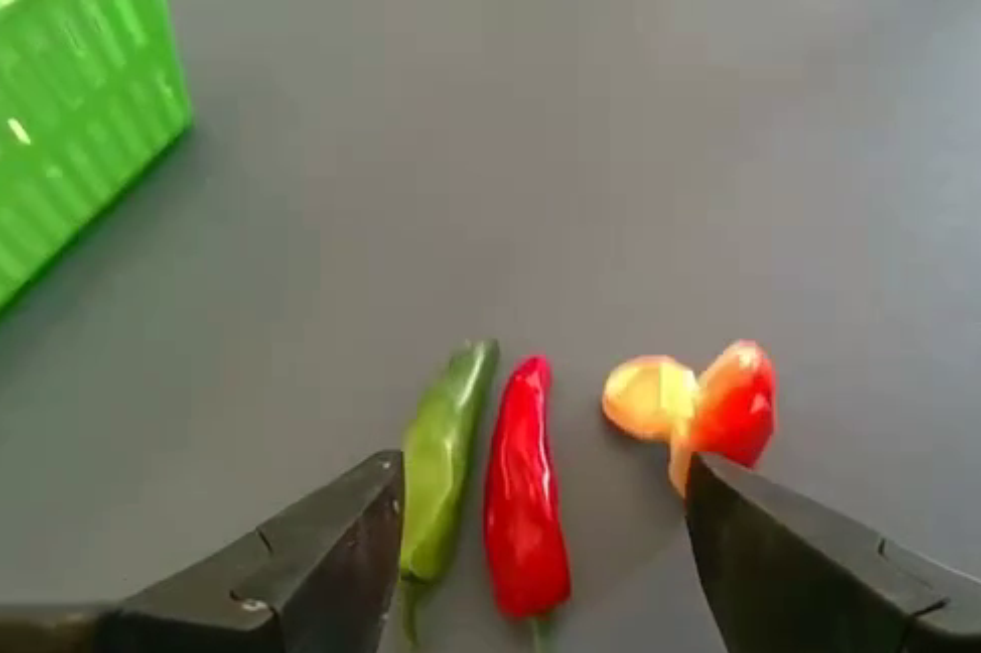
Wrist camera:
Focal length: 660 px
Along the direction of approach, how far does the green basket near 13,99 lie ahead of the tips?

4.2 cm.

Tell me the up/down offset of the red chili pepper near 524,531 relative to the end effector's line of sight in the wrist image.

1.2 cm down.

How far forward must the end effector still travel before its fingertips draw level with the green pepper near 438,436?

1.9 cm.

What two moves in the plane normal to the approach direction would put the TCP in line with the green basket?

10.5 cm left / 6.2 cm up.

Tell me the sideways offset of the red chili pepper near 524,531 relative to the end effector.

0.3 cm left.

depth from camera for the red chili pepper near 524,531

11.7 cm.

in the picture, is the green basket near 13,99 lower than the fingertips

No.

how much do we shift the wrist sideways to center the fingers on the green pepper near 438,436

2.0 cm left.

